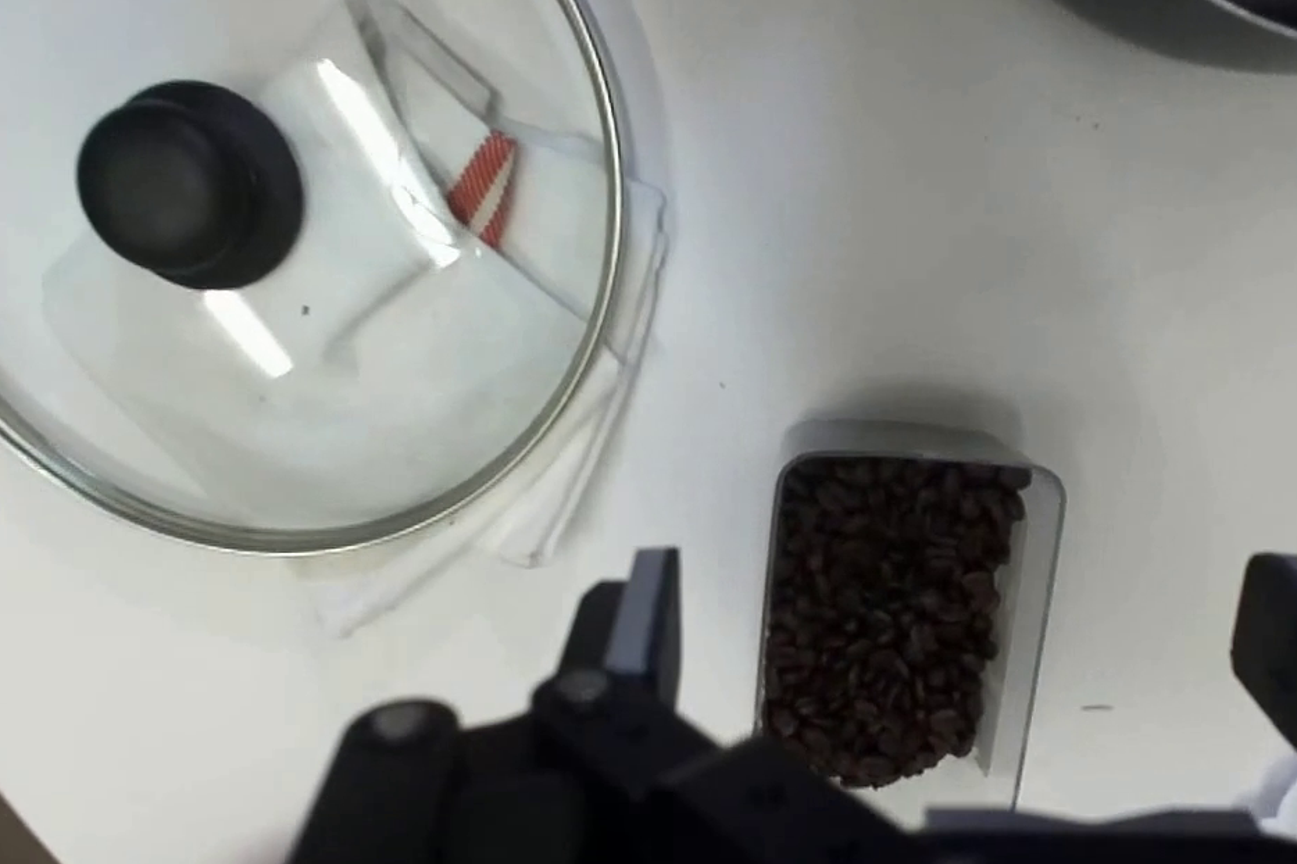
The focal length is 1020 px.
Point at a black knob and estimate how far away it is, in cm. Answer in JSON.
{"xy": [190, 193], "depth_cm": 27.9}
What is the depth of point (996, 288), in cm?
35.5
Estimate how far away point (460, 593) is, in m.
0.38
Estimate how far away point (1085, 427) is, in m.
0.37
